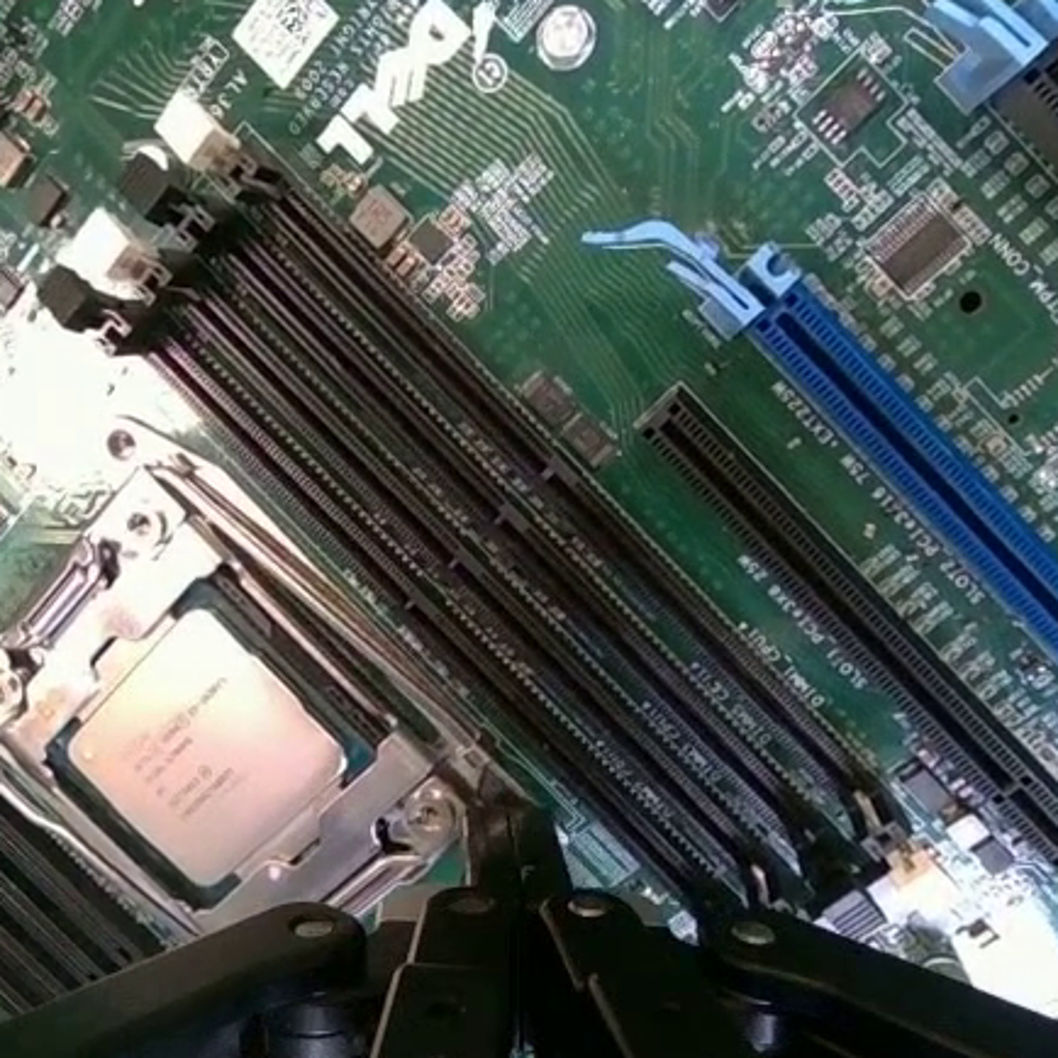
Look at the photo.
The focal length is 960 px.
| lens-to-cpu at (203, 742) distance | 168 mm |
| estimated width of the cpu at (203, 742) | 38 mm |
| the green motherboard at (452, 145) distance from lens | 140 mm |
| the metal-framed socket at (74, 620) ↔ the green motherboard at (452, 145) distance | 101 mm |
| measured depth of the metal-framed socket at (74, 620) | 169 mm |
